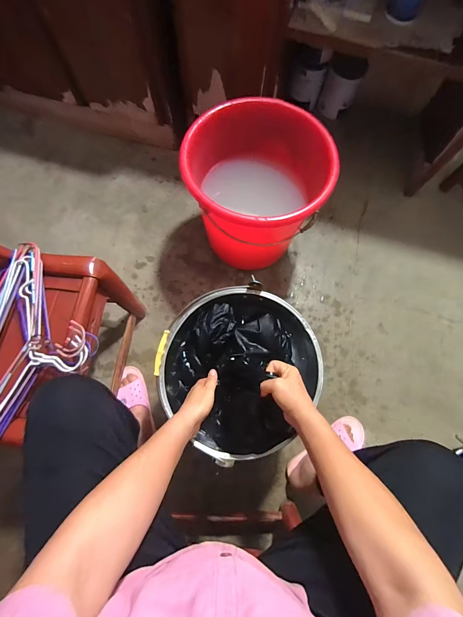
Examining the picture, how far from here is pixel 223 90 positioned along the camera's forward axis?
81.7cm

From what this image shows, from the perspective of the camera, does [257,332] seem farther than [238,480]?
No

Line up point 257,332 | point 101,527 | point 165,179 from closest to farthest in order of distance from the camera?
point 101,527 < point 257,332 < point 165,179

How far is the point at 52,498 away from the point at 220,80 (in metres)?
1.012

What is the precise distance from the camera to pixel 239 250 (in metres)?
0.906

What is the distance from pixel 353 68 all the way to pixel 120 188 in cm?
89.6

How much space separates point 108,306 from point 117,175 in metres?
0.496

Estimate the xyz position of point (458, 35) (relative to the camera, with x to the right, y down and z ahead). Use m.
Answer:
(0.546, -0.658, 0.668)

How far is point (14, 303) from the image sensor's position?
1.838ft

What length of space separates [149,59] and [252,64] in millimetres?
283

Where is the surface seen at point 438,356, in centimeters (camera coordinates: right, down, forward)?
(63.2, 14.6, 84.6)

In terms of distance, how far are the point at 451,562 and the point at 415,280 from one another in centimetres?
76.3

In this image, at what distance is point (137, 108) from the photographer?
0.923 meters

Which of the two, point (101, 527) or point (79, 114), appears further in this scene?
point (79, 114)

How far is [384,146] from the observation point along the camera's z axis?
38.20 inches

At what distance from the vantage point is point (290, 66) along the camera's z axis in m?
0.956

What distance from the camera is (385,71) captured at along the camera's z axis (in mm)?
892

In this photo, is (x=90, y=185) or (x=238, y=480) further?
(x=90, y=185)

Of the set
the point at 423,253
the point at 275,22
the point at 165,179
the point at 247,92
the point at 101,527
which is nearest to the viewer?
the point at 101,527

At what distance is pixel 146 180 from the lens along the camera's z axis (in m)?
1.012

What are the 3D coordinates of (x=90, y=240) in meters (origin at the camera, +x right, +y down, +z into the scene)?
(-0.485, -0.233, 0.951)

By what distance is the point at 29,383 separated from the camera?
506mm

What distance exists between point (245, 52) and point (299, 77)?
1.188 feet
